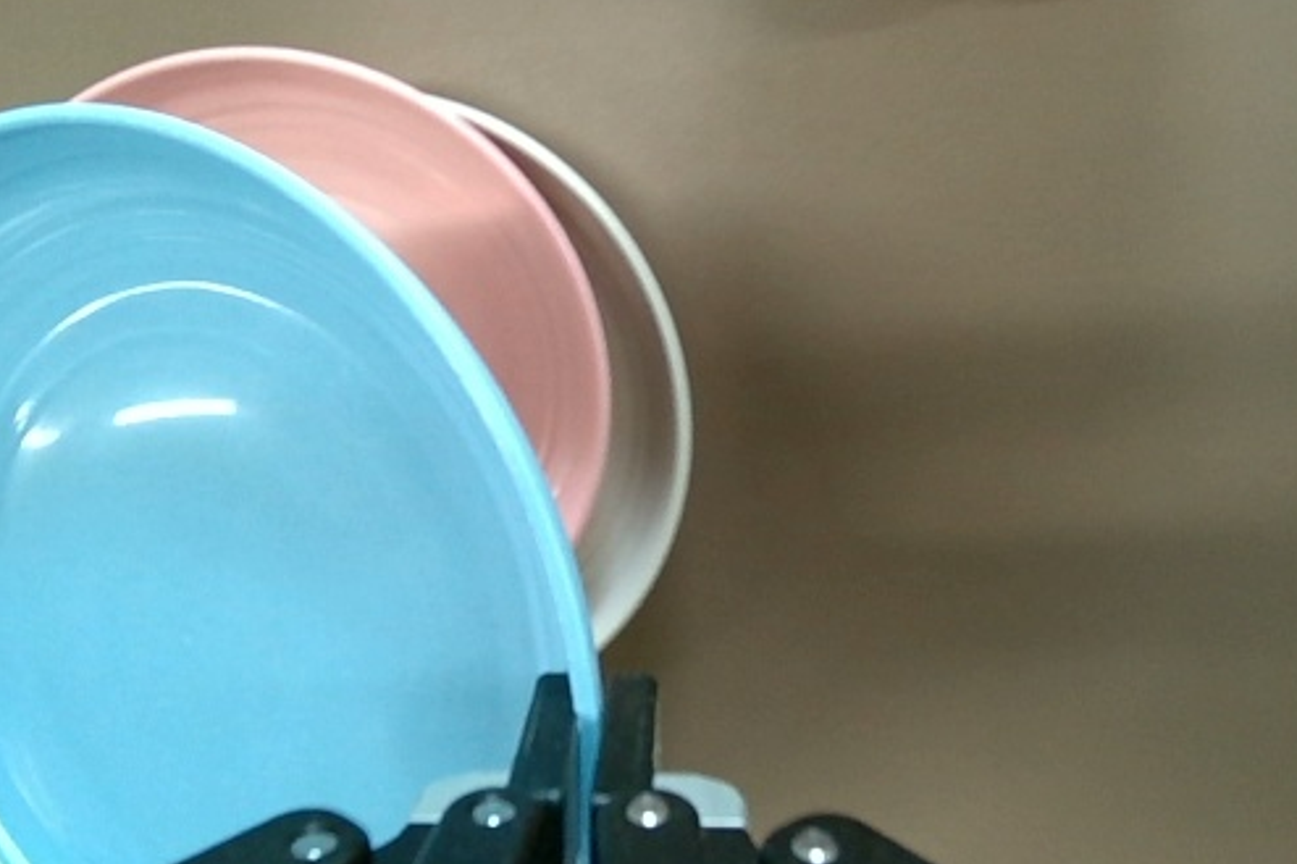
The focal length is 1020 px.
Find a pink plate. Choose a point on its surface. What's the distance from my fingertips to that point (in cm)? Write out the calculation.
Where the fingertips would meet: at (601, 739), depth ≈ 16.4 cm
Pink plate: at (431, 187), depth ≈ 29.7 cm
Forward = object depth - fingertip depth = 29.7 - 16.4 = 13.3 cm
Right of the fingertips ≈ -5.8 cm
Down from the fingertips ≈ -11.3 cm
Straight-line distance = √(forward² + right² + down²) = √(13.3² + (-5.8)² + (-11.3)²) = 18.4 cm
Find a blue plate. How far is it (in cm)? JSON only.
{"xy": [198, 555], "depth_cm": 15.7}
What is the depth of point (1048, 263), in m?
0.29
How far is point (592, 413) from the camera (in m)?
0.30
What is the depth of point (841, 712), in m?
0.33
